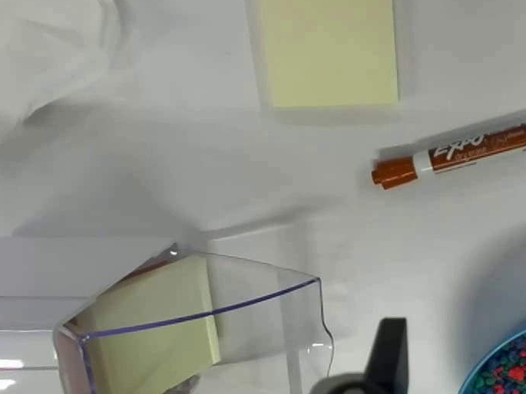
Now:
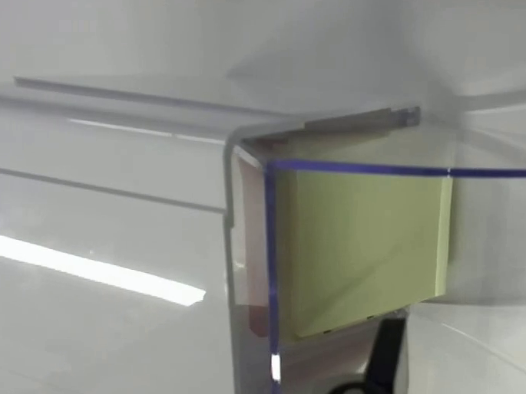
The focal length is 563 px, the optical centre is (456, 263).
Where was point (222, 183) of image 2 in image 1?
[54, 354]
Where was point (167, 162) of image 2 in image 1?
[14, 345]
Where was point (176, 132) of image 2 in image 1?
[18, 328]
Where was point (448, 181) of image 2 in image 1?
[207, 285]
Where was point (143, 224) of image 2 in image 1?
[2, 381]
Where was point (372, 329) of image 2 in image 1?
out of view
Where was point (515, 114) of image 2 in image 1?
[244, 238]
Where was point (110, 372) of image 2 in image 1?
out of view
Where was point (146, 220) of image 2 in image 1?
[3, 379]
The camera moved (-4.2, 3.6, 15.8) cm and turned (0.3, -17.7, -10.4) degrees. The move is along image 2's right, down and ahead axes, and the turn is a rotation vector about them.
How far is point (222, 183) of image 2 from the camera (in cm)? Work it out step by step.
In image 1: (54, 354)
Lens distortion: small
Corrected for the turn = (54, 354) rotated by (-0.3, 17.7, 10.4) degrees = (266, 294)
Disparity in y = 294 − 183 = 111 px
Pixels from centre = 294 − 263 = 31 px
Depth = (focal length × move down − pixels from centre × move ahead) / disparity = (563 × 3.6 − 31 × 15.8) / 111 = (2026.8 − 489.8) / 111 = 1537 / 111 = 13.8 cm
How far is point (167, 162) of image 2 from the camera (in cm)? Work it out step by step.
In image 1: (14, 345)
Lens distortion: small
Corrected for the turn = (14, 345) rotated by (-0.3, 17.7, 10.4) degrees = (239, 281)
Disparity in y = 281 − 162 = 119 px
Pixels from centre = 281 − 263 = 18 px
Depth = (focal length × move down − pixels from centre × move ahead) / disparity = (563 × 3.6 − 18 × 15.8) / 119 = (2026.8 − 284.4) / 119 = 1742.4 / 119 = 14.6 cm
